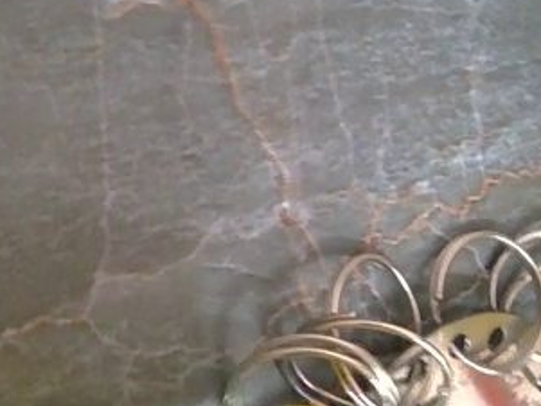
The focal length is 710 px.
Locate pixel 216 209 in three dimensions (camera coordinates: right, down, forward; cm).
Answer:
(-0.7, 0.1, 9.5)

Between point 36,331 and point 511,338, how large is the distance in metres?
0.09

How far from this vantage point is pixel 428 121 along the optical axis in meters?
0.11

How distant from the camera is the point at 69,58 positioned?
3.14 inches

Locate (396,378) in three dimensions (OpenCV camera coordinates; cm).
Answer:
(2.0, 2.8, 11.8)

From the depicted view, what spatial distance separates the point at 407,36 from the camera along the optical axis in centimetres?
10.7

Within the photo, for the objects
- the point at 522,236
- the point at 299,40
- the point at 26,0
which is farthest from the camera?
the point at 522,236

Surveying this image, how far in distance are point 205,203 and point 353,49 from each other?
3.1 centimetres

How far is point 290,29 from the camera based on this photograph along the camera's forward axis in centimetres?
9.6

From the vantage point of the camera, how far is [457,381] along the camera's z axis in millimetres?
127

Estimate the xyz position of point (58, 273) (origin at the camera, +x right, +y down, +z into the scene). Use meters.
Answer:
(-0.026, 0.009, 0.085)

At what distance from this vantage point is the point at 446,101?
0.377ft

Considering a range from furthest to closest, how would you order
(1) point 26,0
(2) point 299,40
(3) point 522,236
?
(3) point 522,236 > (2) point 299,40 > (1) point 26,0

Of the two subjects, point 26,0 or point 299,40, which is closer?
point 26,0

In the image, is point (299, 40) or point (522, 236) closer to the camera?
point (299, 40)

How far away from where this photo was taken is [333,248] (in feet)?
0.36

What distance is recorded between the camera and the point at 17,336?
8.3 cm

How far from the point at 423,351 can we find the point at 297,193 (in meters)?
0.04

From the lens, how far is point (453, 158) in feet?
0.39

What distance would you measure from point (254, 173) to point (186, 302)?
2.0cm

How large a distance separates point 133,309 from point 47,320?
1.2 centimetres
